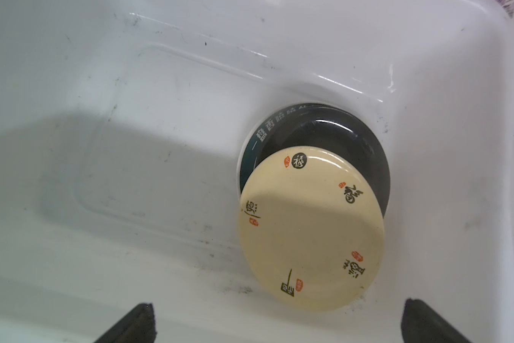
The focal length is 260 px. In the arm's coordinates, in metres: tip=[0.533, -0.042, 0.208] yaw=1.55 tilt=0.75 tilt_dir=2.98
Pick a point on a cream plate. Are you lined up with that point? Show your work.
Cream plate: at (311, 233)
Spot straight below the gripper: (257, 276)
Error right in the image ~ 0.049 m
Error up in the image ~ 0.035 m
Image right, in the arm's axes = (cos(yaw), sin(yaw)) = (cos(1.55), sin(1.55)) = (0.021, 1.000)
Image up, in the arm's axes = (-sin(yaw), cos(yaw)) = (-1.000, 0.021)
Move = error right * image right + error up * image up = 0.049 * (0.021, 1.000) + 0.035 * (-1.000, 0.021) = (-0.034, 0.050) m
Target = tip + move = (0.533, -0.042) + (-0.034, 0.050) = (0.499, 0.008) m
Length of the move = sqrt((-0.034)**2 + 0.050**2) = 0.060 m
Lined up (within 0.02 m)? 0.060 >= 0.02, so no
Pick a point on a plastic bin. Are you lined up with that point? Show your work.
Plastic bin: at (197, 5)
Spot straight below the gripper: (257, 276)
Error right in the image ~ -0.073 m
Error up in the image ~ 0.272 m
Image right, in the arm's axes = (cos(yaw), sin(yaw)) = (cos(1.55), sin(1.55)) = (0.021, 1.000)
Image up, in the arm's axes = (-sin(yaw), cos(yaw)) = (-1.000, 0.021)
Move = error right * image right + error up * image up = -0.073 * (0.021, 1.000) + 0.272 * (-1.000, 0.021) = (-0.274, -0.067) m
Target = tip + move = (0.533, -0.042) + (-0.274, -0.067) = (0.259, -0.109) m
Length of the move = sqrt((-0.274)**2 + (-0.067)**2) = 0.282 m
Lined up (within 0.02 m)? 0.282 >= 0.02, so no
